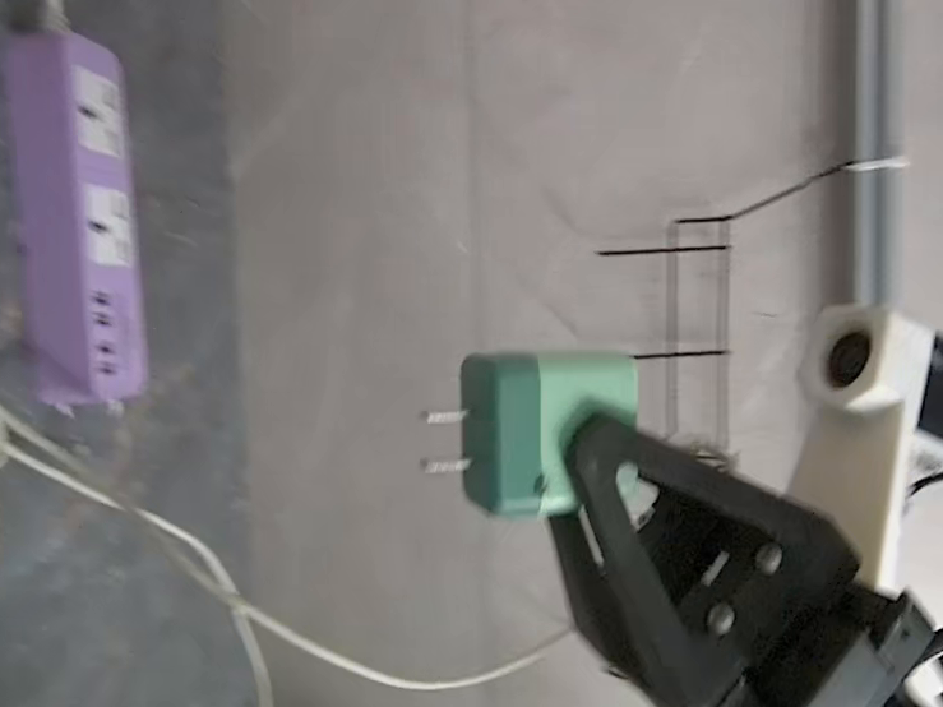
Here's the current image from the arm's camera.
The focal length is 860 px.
[request] If you ran a tape measure from the lens to each object, which of the green plug adapter or the purple power strip would give the larger reading?
[reply] the purple power strip
[request] To hold on to the purple power strip for as long as possible while panning, which way should the camera go, left or right?
[reply] left
[request] Does nudging the purple power strip on its left side, as the camera sees it, move it farther or closer, relative to the green plug adapter?
[reply] closer
